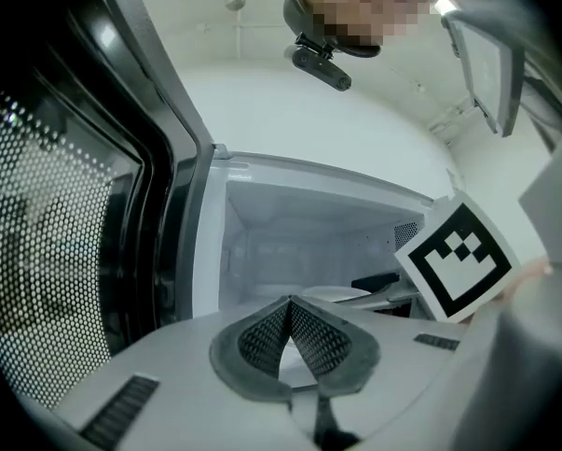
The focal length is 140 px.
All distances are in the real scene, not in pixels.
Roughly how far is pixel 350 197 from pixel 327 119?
3.575 feet

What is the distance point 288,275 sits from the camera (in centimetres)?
39.4

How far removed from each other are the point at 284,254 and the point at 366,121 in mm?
1375

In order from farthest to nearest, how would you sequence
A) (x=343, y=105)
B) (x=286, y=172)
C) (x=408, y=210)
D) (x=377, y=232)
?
(x=343, y=105) → (x=377, y=232) → (x=408, y=210) → (x=286, y=172)

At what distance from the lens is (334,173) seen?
0.466ft

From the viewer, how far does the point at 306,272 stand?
40.2 centimetres

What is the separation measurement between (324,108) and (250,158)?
1.22 meters

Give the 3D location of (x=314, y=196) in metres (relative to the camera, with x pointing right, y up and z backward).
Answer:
(0.036, 0.032, -0.149)

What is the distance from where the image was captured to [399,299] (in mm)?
86

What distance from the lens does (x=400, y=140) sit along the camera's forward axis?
1009 mm

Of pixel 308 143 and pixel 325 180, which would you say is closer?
pixel 325 180

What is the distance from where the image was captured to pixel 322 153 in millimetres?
799

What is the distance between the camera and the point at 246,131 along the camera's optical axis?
29.90 inches

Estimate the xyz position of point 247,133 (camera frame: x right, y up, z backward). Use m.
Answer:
(-0.205, 0.552, -0.756)

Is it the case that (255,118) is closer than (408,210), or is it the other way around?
(408,210)

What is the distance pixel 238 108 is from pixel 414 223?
1.13 m

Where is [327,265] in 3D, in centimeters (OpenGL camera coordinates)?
(14.3, -12.3, -40.9)

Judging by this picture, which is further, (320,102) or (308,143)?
(320,102)

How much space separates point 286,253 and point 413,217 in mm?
314

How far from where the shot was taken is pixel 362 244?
1.019 feet

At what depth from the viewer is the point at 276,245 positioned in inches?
15.64

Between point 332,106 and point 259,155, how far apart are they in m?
1.29

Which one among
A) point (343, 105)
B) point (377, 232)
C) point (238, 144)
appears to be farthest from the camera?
point (343, 105)
